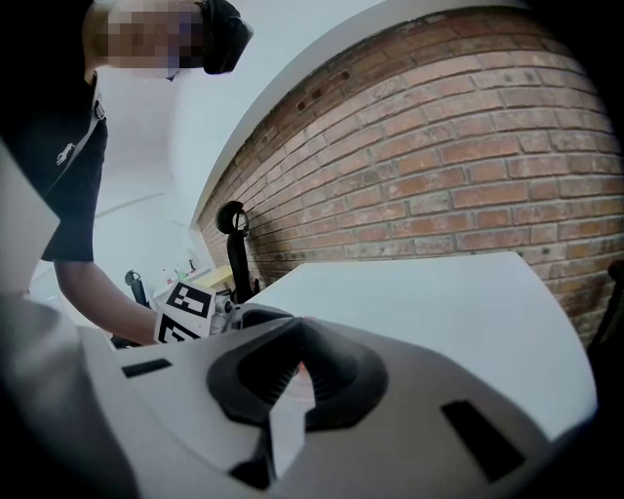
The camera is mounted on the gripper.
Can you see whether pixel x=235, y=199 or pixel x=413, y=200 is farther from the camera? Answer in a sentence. My answer is pixel x=235, y=199.
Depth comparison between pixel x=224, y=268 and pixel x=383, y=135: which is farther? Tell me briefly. Looks like pixel x=224, y=268.
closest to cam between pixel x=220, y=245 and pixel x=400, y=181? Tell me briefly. Looks like pixel x=400, y=181.
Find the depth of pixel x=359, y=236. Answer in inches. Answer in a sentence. Its depth is about 19.3 inches.
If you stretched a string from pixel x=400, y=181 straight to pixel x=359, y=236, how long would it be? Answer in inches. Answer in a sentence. That's roughly 8.5 inches.
